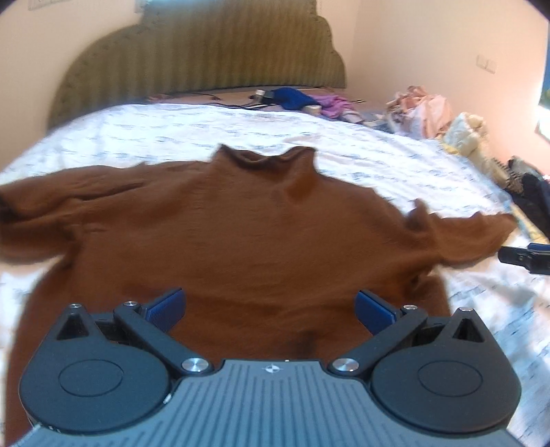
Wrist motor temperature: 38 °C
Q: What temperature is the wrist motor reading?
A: The wrist motor is reading 38 °C.
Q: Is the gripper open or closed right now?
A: The gripper is open.
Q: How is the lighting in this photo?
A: Bright, with light coming from the right
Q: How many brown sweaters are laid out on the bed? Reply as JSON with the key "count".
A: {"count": 1}
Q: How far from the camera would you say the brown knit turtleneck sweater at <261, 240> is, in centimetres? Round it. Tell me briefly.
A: Along the camera's viewing axis, the brown knit turtleneck sweater at <261, 240> is 26 centimeters out.
